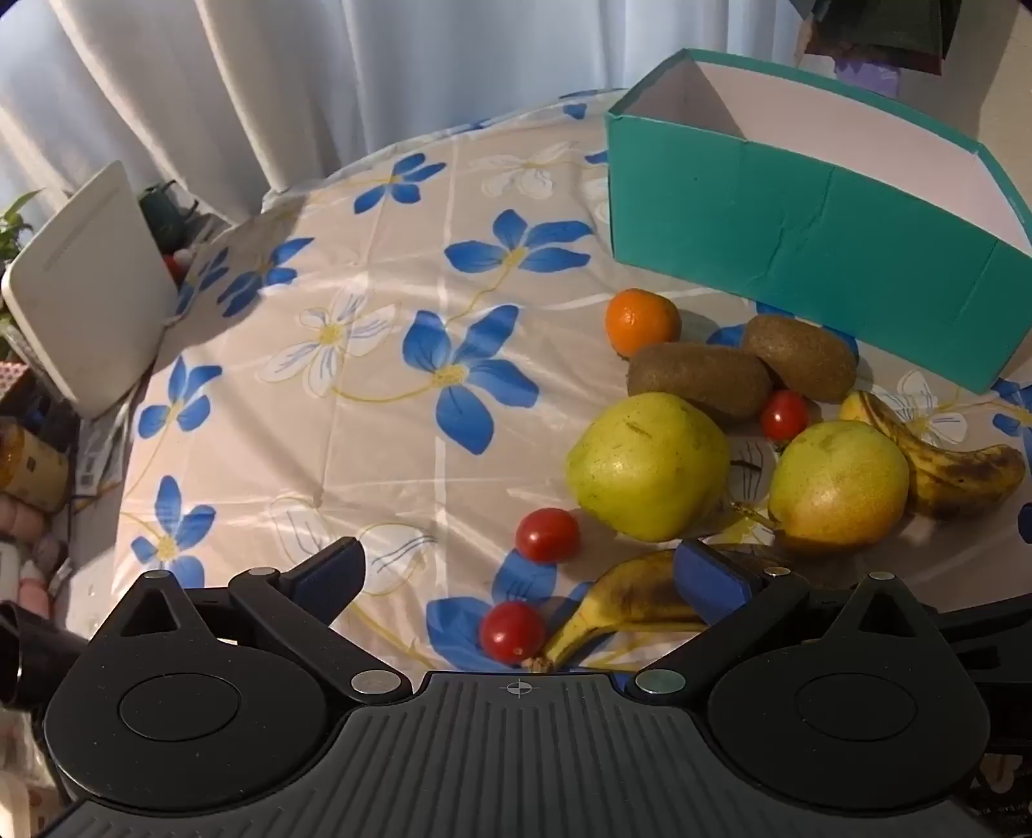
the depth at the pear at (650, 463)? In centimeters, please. 17.1 cm.
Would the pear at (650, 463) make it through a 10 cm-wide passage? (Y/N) Y.
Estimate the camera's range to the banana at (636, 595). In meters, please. 0.174 m.
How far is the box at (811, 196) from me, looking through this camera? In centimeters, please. 19.4 cm.
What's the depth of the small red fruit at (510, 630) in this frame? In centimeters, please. 17.9 cm.
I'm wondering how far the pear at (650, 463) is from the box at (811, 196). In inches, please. 6.7 in.
